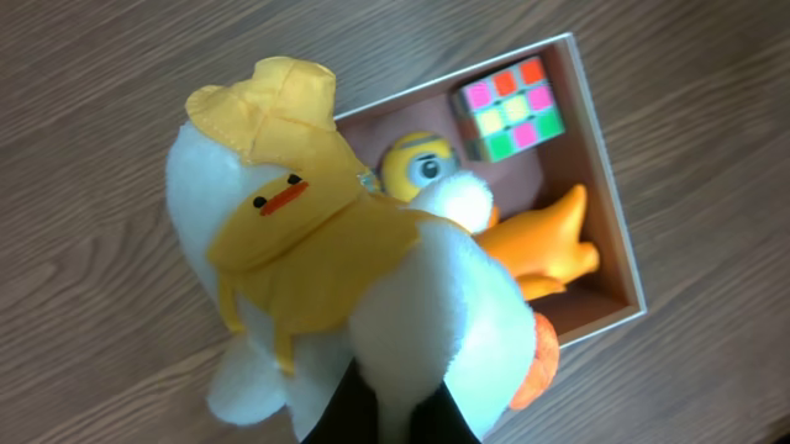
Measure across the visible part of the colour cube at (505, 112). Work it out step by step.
True size: about 5.6 cm
Opposite edges: (490, 75), (521, 150)
Size in the image = sqrt((521 - 490)^2 + (150 - 75)^2) = 81 px
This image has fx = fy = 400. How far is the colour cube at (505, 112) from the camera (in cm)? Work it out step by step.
Distance = focal length * true size / size in the image = 400 * 5.6 / 81 = 27.7 cm
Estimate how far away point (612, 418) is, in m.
0.39
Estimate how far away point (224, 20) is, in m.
0.30
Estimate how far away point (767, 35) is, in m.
0.34
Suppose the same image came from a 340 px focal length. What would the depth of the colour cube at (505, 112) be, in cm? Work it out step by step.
Distance = focal length * true size / size in the image = 340 * 5.6 / 81 = 23.5 cm
